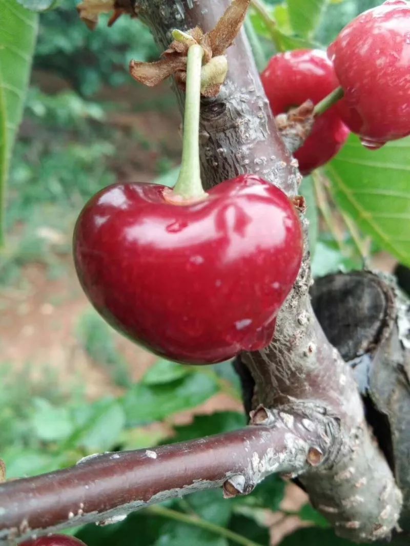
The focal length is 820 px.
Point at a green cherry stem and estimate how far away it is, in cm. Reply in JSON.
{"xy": [190, 131], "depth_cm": 10.1}
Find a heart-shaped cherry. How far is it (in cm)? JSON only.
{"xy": [189, 256], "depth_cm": 9.5}
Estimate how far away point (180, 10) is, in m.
0.114
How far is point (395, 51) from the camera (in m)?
0.121
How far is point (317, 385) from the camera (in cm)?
13.4
